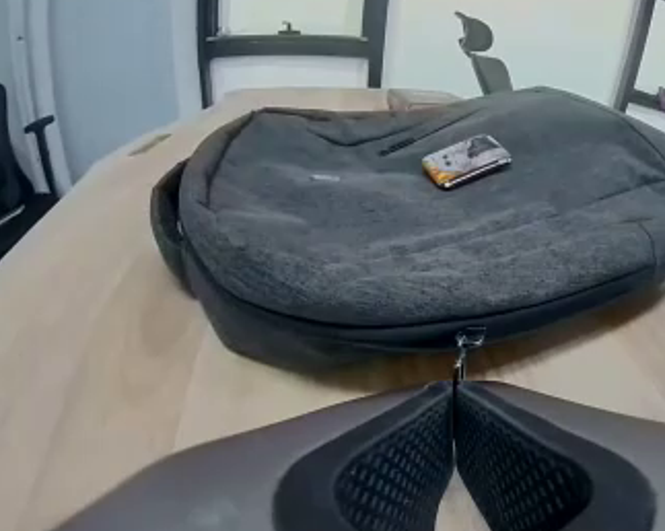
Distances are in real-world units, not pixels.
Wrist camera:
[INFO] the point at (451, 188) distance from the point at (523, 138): 90 mm.
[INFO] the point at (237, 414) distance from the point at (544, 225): 184 mm.
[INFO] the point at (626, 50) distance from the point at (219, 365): 2417 mm.
